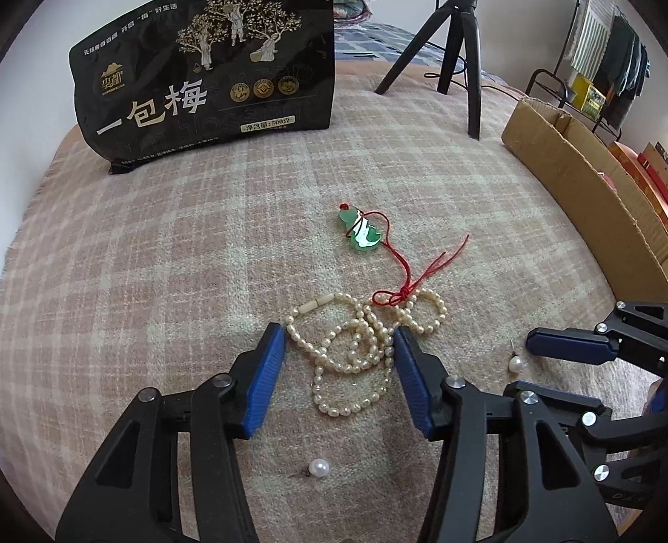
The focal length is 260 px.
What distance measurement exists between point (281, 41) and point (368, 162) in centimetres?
12.2

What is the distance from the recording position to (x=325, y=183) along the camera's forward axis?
17.1 cm

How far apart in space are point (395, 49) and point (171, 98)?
665 mm

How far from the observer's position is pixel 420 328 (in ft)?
0.40

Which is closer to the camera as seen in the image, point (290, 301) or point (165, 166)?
point (290, 301)

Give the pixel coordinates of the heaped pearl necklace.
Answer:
[356,345]

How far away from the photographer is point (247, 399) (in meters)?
0.07

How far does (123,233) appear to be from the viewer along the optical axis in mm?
142

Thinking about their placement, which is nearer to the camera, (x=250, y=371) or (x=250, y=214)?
(x=250, y=371)

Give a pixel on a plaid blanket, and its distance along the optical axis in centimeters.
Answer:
(165, 251), 13.7 centimeters

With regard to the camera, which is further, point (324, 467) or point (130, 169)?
point (130, 169)

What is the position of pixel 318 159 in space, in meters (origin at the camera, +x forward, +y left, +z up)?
(0.184, 0.012, 0.083)

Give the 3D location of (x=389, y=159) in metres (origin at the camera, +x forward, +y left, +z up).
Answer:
(0.189, -0.043, 0.088)

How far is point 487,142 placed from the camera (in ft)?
0.75

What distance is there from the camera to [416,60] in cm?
44.3

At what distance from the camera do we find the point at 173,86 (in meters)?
0.14

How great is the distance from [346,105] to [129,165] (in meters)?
0.23

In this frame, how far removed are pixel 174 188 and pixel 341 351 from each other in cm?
16.7

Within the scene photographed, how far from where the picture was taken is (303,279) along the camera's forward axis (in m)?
0.14
